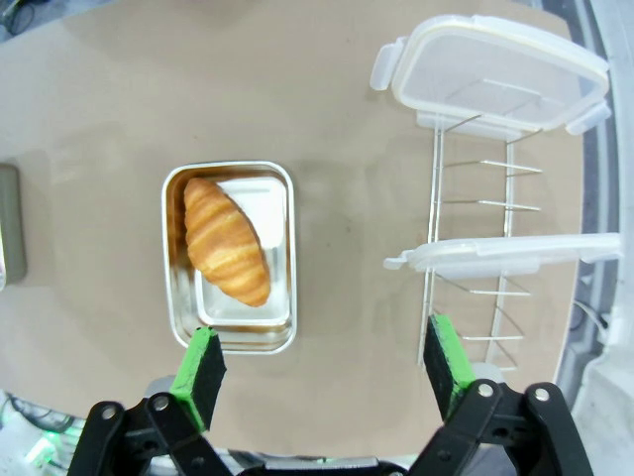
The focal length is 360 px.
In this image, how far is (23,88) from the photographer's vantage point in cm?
35.9

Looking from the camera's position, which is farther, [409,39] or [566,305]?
[566,305]

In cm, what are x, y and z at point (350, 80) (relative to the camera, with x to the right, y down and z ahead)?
(3.6, -17.7, 35.9)

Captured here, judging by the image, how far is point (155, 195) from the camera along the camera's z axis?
0.378 m

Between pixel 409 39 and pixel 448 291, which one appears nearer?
pixel 409 39

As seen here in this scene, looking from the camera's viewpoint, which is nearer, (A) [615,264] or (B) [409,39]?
(B) [409,39]

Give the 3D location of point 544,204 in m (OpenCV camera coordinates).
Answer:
(0.272, -0.050, 0.371)

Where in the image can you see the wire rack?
[475,207]

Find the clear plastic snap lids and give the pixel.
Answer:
(495,69)

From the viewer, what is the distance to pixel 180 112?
0.365 metres

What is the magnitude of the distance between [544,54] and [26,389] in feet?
2.556

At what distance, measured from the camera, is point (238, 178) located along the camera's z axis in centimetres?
37.2

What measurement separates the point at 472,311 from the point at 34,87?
65.3 cm

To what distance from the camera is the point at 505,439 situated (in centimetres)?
8.2

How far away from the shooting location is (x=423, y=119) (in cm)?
35.8

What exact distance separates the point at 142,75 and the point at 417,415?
53.4cm

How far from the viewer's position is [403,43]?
232mm

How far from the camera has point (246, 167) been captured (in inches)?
13.46

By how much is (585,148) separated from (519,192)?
131.1cm
